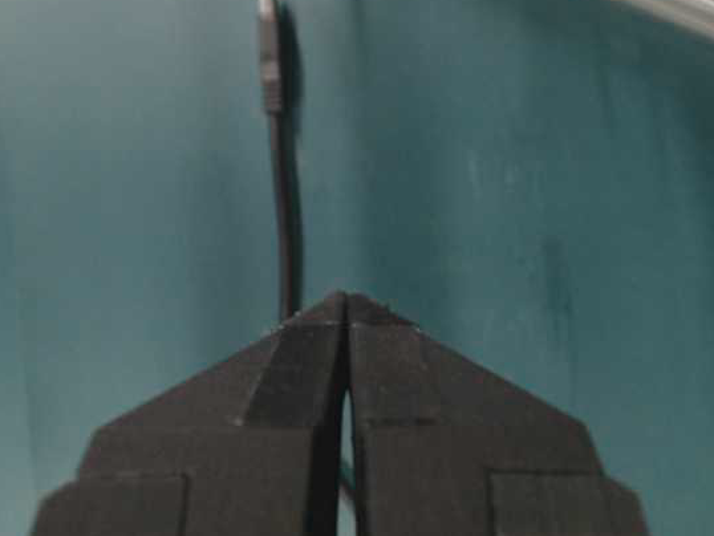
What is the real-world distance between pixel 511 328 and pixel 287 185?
0.099m

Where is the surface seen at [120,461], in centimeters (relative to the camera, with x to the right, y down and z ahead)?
(-2.1, 1.7, 7.8)

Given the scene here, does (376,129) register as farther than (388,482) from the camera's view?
Yes

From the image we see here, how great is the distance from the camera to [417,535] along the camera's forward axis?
0.070 meters

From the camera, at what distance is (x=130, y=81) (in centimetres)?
33.7

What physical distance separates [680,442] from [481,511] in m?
0.259

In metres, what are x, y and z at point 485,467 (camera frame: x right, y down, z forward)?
(0.012, 0.018, 0.078)

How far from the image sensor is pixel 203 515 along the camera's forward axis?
0.071 m

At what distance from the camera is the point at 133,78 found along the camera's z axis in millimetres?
336

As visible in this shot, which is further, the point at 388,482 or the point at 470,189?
the point at 470,189

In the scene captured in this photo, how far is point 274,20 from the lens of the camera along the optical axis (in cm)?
32.0

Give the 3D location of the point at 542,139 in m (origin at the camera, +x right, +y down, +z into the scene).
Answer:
(0.067, -0.046, 0.315)

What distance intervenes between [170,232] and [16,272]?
0.066 m

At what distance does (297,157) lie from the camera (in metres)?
0.327

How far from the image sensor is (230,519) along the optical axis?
71mm

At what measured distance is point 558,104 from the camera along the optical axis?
12.38 inches

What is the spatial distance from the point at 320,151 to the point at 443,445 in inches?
9.98

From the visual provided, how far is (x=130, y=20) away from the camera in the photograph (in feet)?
1.106

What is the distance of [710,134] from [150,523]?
0.285 meters

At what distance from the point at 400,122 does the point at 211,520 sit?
0.264 metres
